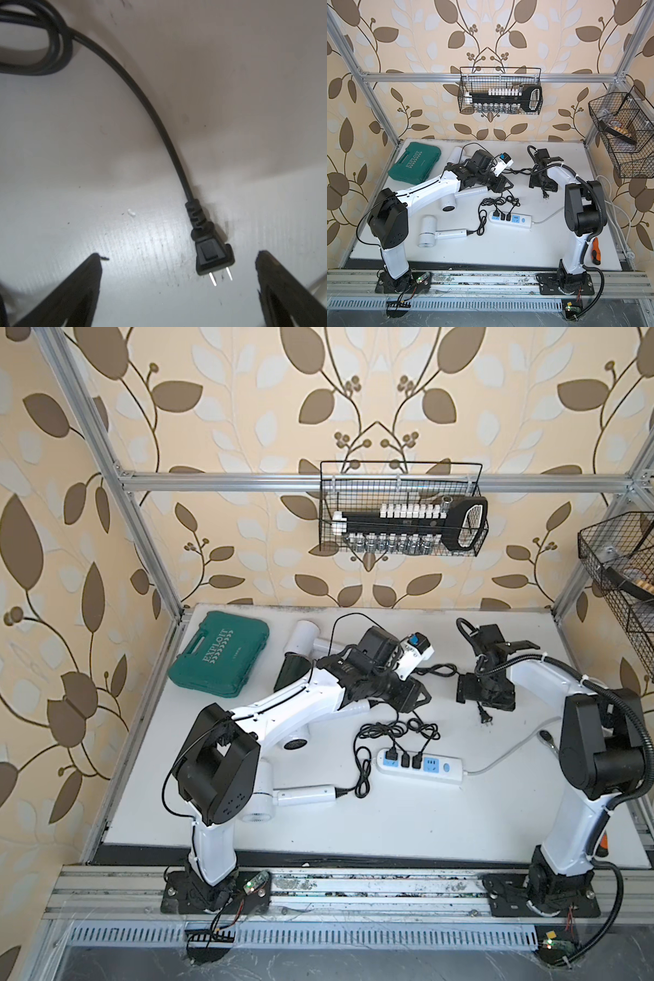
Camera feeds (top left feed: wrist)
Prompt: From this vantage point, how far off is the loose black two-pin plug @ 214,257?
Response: Somewhere near 130 mm.

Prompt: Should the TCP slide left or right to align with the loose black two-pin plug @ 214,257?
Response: right

